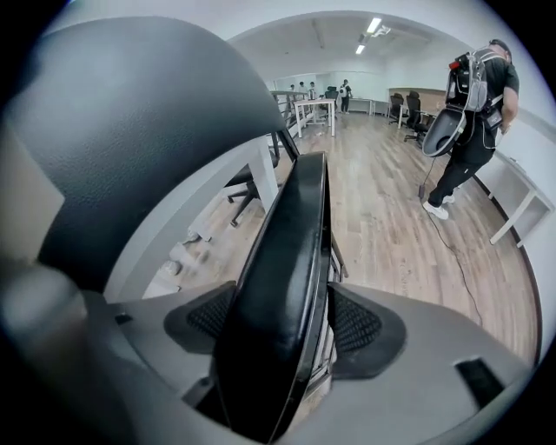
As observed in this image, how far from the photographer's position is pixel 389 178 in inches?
46.90

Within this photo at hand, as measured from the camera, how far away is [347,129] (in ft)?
8.858

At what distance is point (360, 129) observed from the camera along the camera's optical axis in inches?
103.47

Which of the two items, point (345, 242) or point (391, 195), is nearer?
point (345, 242)

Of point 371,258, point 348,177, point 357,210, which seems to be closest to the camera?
point 371,258

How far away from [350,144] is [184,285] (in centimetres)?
295.3

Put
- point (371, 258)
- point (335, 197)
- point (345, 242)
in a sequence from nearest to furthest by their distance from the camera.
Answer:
point (371, 258), point (345, 242), point (335, 197)

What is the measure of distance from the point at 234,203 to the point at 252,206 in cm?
24.6

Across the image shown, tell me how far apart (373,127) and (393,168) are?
259.2cm

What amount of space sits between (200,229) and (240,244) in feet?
1.313

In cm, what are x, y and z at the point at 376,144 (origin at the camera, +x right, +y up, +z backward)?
(177.7, 136.5, -186.3)

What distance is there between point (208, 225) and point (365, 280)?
55.26 inches

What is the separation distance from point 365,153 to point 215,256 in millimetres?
2375

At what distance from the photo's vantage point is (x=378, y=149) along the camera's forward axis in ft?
5.590

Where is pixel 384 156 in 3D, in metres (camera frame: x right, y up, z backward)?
(1.574, 0.937, -1.530)

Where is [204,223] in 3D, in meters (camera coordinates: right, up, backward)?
(-0.790, -0.045, -1.280)

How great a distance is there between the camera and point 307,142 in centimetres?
228.2

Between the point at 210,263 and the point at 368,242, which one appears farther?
the point at 210,263

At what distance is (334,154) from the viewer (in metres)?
1.766

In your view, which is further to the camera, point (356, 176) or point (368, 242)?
point (356, 176)

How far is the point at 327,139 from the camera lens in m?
2.263

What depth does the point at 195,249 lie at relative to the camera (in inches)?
42.32

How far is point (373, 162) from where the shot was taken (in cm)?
145.2
